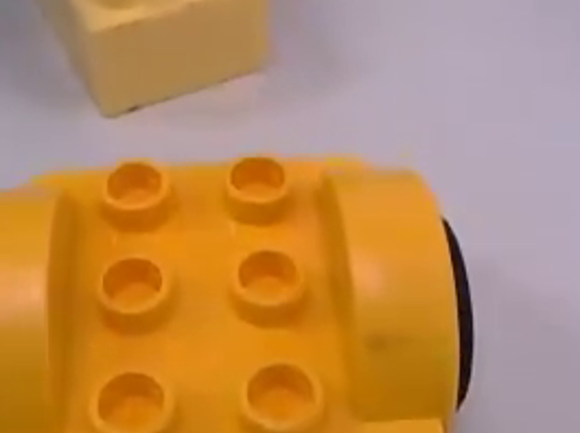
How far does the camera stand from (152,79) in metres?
0.152

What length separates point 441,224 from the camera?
3.99 inches

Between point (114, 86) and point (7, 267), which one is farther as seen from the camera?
point (114, 86)

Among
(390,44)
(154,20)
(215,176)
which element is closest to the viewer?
(215,176)

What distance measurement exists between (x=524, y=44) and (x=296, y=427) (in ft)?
0.356

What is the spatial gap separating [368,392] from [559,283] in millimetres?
50

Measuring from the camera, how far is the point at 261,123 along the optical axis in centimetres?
15.5

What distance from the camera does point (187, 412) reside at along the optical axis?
0.309ft

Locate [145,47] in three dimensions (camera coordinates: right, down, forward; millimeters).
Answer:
(-25, -29, 147)

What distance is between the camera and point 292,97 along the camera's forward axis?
160 millimetres

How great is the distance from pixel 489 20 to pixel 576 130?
3.4 cm

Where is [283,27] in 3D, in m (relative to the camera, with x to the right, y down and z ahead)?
(-0.002, -0.037, 0.174)

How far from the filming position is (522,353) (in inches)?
4.88

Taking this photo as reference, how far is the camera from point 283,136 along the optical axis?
6.01 inches

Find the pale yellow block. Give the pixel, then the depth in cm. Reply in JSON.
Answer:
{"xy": [156, 25], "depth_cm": 14.5}

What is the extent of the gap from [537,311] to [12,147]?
9.1 centimetres

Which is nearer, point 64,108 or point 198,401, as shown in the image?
point 198,401

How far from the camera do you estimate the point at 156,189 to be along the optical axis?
0.371 ft
